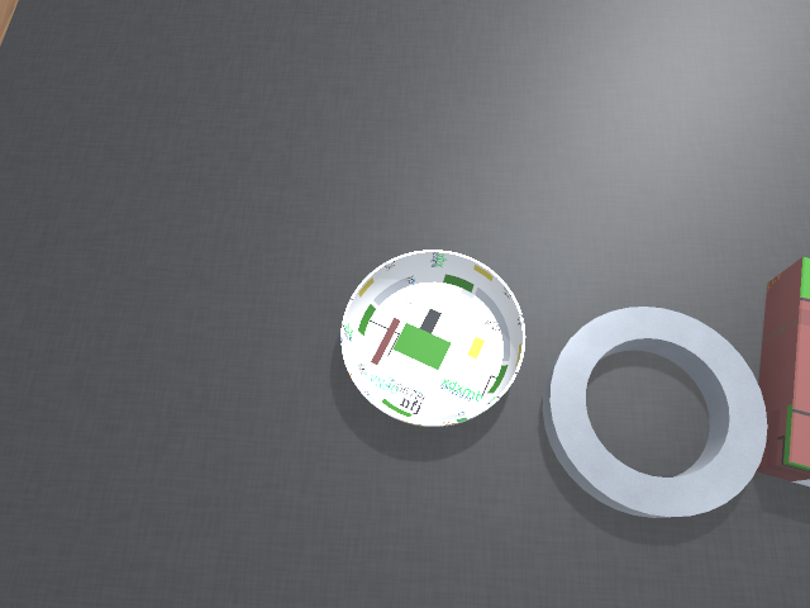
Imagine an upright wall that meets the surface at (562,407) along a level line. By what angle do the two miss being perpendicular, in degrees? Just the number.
0
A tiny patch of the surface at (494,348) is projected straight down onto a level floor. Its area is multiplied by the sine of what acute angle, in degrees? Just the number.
90
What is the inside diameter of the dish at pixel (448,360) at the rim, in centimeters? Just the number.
10.2
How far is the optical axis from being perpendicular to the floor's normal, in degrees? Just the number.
69
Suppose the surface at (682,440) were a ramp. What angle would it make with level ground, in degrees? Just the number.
0
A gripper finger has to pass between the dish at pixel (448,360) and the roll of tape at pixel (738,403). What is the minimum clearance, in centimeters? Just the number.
1.9
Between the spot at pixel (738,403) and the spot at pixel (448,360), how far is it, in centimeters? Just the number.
16.0
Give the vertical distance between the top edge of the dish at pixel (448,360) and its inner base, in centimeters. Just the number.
2.7
